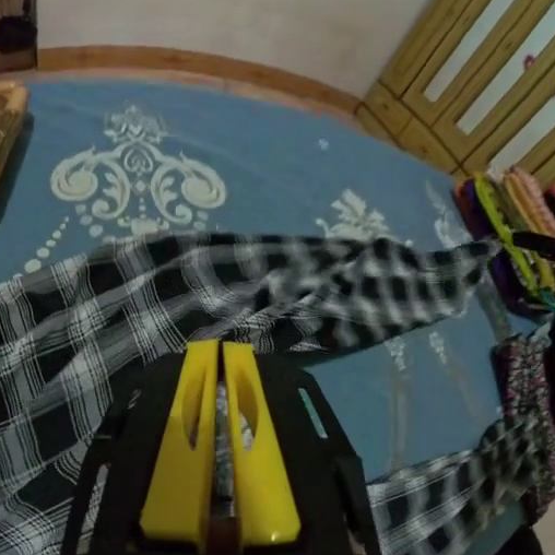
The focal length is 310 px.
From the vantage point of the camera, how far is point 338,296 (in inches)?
19.55

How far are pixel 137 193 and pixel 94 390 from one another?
30.7 cm

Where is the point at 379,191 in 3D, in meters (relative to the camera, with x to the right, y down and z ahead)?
(0.258, -0.221, 0.766)

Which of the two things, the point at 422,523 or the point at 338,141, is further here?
the point at 338,141

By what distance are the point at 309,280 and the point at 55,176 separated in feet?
1.426

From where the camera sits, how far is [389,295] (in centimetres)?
55.5

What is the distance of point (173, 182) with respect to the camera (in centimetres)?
48.2

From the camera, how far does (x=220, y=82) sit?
90.85 inches

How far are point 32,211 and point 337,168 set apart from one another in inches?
24.72

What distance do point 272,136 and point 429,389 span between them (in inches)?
23.91

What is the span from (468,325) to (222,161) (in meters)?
0.635

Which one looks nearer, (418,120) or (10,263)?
(10,263)

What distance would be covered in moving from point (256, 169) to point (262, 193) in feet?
0.220

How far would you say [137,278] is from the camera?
353 mm

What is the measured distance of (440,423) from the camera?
464 mm

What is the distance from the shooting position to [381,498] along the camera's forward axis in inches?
13.26

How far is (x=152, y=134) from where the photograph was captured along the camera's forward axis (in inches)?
20.97

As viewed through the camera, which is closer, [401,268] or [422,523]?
[422,523]

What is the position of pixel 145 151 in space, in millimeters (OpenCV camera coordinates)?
(-219, -234, 501)

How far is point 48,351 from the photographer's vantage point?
254mm

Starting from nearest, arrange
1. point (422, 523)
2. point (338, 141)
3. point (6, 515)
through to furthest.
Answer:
1. point (6, 515)
2. point (422, 523)
3. point (338, 141)

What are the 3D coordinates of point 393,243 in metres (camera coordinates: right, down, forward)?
(0.247, -0.080, 0.649)

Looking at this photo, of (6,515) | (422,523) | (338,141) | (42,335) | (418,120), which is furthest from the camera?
(418,120)
